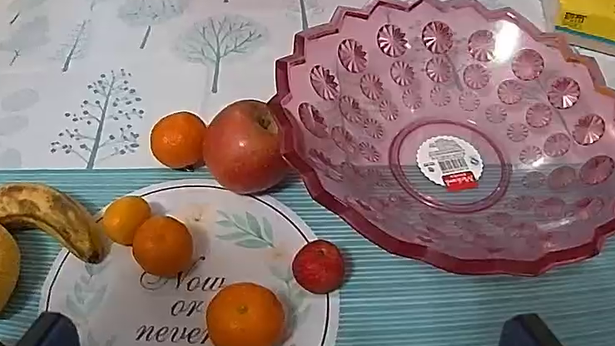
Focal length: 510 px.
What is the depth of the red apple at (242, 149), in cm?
35.5
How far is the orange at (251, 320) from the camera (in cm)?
29.1
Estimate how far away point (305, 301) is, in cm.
32.0
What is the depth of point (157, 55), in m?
0.490
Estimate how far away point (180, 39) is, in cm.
50.7
